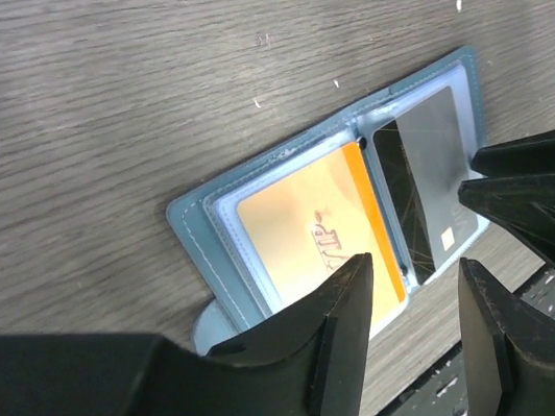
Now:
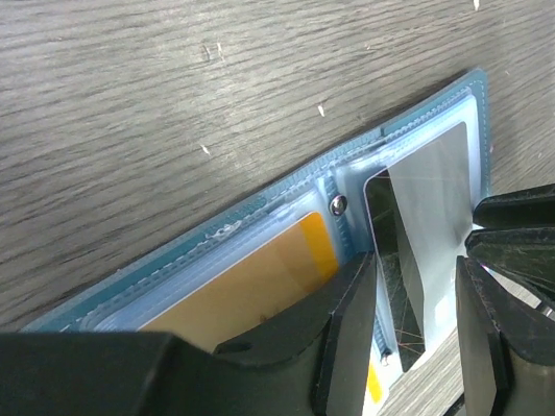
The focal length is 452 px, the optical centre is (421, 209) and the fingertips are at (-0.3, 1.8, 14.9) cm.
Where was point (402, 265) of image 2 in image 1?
[410, 196]
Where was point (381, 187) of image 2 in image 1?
[384, 138]
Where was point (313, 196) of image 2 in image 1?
[347, 133]
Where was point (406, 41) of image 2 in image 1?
[400, 35]
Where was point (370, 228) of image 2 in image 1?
[376, 171]
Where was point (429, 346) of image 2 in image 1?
[438, 267]
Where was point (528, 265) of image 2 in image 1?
[505, 209]
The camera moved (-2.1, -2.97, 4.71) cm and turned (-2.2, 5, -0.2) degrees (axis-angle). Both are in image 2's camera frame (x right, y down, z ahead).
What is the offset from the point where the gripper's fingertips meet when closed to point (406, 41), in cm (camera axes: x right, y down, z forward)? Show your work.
In image 1: (400, 35)
Lens distortion: small
Corrected for the turn = (400, 35) rotated by (2.2, -5, 0.2) degrees = (360, 13)
Parallax in x = 360 − 406 = -46 px
Pixels from centre = 360 − 421 = -61 px
Depth = (focal length × move right − pixels from centre × move ahead) ÷ parallax = (452 × (-2.1) − (-61) × 4.71) ÷ (-46) = (-949.2 − (-287.31)) ÷ (-46) = -661.89 ÷ (-46) = 14.4 cm
Right of the camera = (x − centre x) × depth ÷ focal length = (406 − 421) × 14.4 ÷ 452 = -0.5 cm
Down from the camera = (y − centre y) × depth ÷ focal length = (41 − 209) × 14.4 ÷ 452 = -5.4 cm
From the fingertips = (right, down, depth) − fingertips = (-0.5, -5.4, 14.4) − (-0.3, 1.8, 14.9) = (-0.2, -7.2, -0.5) cm
Would closing now pinch that exact spot? no
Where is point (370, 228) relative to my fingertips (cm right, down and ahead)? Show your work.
In image 1: (376, 171)
Lens distortion: small
Corrected for the turn = (376, 171) rotated by (2.2, -5, 0.2) degrees = (336, 153)
Parallax in y = 153 − 228 = -75 px
Pixels from centre = 153 − 209 = -56 px
Depth = (focal length × move down − pixels from centre × move ahead) ÷ parallax = (452 × (-2.97) − (-56) × 4.71) ÷ (-75) = (-1342.44 − (-263.76)) ÷ (-75) = -1078.68 ÷ (-75) = 14.4 cm
Right of the camera = (x − centre x) × depth ÷ focal length = (370 − 421) × 14.4 ÷ 452 = -1.6 cm
Down from the camera = (y − centre y) × depth ÷ focal length = (228 − 209) × 14.4 ÷ 452 = 0.6 cm
From the fingertips = (right, down, depth) − fingertips = (-1.6, 0.6, 14.4) − (-0.3, 1.8, 14.9) = (-1.3, -1.2, -0.5) cm
Would closing now pinch that exact spot? maybe
